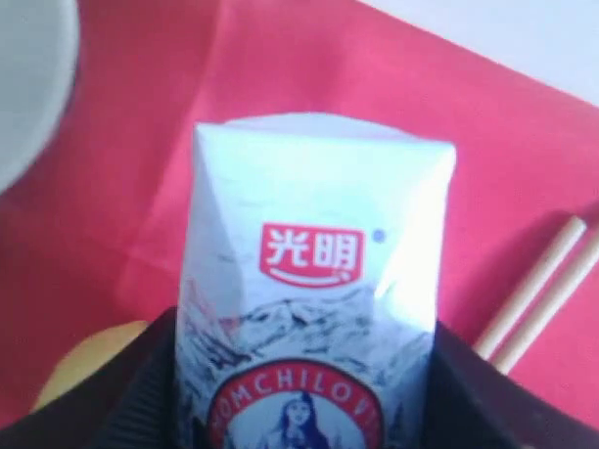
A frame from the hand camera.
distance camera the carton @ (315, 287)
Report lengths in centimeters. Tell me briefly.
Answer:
The estimated depth of the carton @ (315, 287) from the camera is 8.1cm.
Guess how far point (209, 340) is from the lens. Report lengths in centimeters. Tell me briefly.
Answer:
Point (209, 340) sits 8.5cm from the camera.
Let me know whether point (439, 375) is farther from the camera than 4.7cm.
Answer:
Yes.
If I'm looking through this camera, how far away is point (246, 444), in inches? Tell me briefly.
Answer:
The range from the camera to point (246, 444) is 2.5in.
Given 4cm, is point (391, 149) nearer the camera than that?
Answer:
No.
